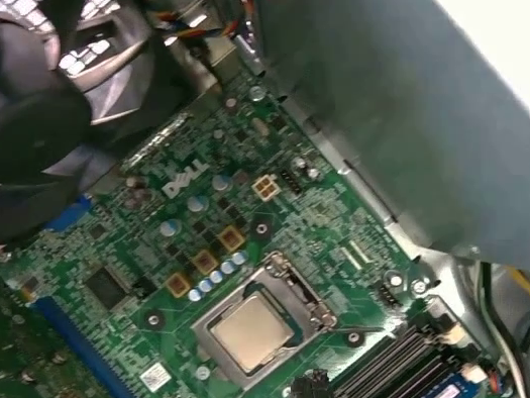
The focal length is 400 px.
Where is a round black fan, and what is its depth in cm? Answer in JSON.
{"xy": [40, 124], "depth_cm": 10.7}
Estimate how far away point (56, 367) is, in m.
0.183
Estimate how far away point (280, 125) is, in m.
0.210
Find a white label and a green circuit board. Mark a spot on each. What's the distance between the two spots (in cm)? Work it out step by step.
White label: pixel (155, 377), depth ≈ 21.3 cm
Green circuit board: pixel (229, 187), depth ≈ 21.0 cm
Offset in the image plane ≈ 10.9 cm
Depth offset = 21.3 - 21.0 = 0.3 cm
Straight-line distance = √(offset in the image plane² + depth offset²) = √(10.9² + 0.3²) = 10.9 cm
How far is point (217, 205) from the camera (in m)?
0.211
